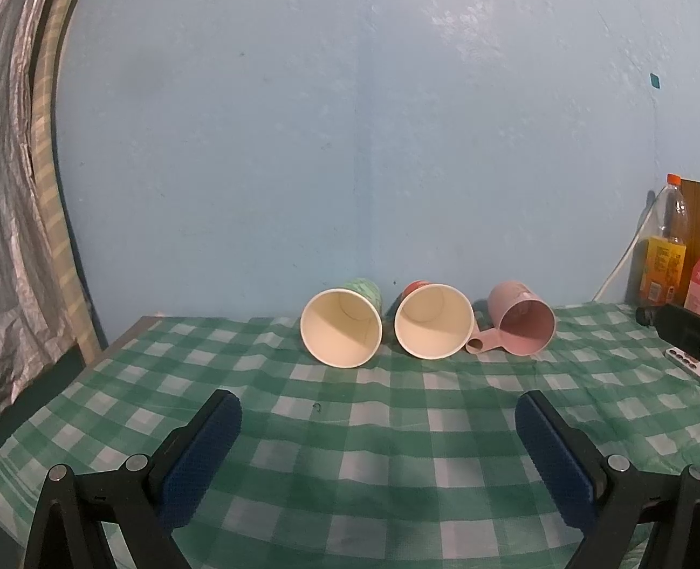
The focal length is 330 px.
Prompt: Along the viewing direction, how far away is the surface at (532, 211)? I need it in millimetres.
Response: about 440 millimetres

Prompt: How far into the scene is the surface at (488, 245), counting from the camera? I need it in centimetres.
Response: about 45.7 centimetres

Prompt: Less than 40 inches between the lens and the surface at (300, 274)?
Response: yes

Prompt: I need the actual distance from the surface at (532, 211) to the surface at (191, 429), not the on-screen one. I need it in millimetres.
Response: about 506 millimetres

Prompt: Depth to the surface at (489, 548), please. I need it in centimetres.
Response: about 13.9 centimetres

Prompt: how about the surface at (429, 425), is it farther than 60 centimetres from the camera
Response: no

